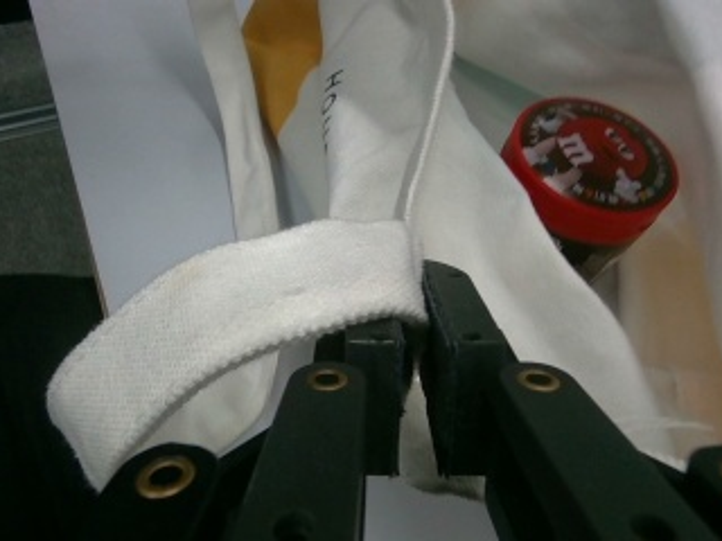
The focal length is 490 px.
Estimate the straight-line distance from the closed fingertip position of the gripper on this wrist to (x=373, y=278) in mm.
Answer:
23

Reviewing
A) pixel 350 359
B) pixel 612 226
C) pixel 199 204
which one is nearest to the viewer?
pixel 350 359

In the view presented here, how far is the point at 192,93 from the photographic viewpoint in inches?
11.41

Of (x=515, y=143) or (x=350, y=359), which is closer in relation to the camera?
(x=350, y=359)

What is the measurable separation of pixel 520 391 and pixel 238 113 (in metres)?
0.226

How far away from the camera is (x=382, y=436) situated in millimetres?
80

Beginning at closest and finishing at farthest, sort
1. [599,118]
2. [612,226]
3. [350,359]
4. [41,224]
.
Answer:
[350,359], [612,226], [599,118], [41,224]

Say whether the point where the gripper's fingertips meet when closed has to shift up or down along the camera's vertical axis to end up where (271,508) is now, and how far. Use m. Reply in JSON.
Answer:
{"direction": "down", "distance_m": 0.018}

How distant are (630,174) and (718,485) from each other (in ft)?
0.486

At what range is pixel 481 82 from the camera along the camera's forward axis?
0.295m

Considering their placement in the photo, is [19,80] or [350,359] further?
[19,80]

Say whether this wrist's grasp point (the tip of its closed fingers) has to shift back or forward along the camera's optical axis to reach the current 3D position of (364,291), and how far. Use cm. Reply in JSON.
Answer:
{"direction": "back", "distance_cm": 2.4}

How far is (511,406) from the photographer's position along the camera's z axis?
0.066 meters

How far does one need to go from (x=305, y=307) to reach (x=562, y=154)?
136 millimetres

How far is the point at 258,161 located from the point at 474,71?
0.145m

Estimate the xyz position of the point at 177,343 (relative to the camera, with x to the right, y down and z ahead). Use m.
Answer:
(-0.030, 0.012, 0.079)

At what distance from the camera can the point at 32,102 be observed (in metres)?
1.121

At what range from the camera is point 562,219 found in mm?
177

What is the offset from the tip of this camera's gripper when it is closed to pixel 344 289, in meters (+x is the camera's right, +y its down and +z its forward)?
(-0.012, -0.003, -0.025)

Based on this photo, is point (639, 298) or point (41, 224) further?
point (41, 224)

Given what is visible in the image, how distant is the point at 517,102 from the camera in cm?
28.9

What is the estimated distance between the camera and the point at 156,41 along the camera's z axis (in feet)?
1.023

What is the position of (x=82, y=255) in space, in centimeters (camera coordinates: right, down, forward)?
(-52.8, -2.8, 92.4)

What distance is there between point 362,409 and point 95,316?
314 millimetres

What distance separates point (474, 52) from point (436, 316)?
0.734ft

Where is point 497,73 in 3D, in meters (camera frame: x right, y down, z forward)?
(0.075, -0.109, 0.270)

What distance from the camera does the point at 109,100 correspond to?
0.281 metres
